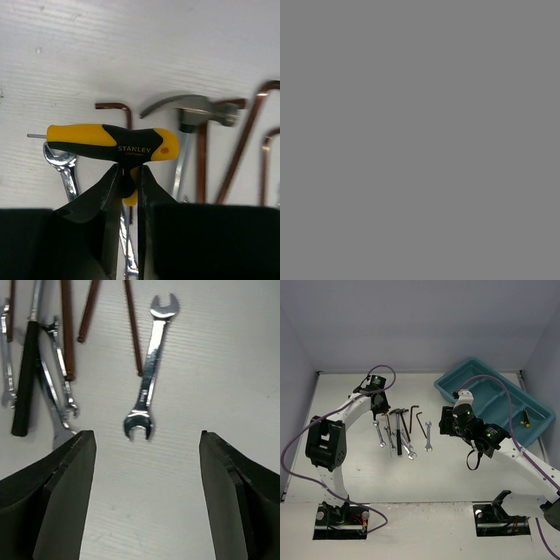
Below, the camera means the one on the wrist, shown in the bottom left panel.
Quick one: fingertip distance to the lone silver wrench seen at [150, 367], in inches? Tell me briefly. Answer: Right now, the lone silver wrench seen at [150, 367] is 8.3 inches from the gripper tips.
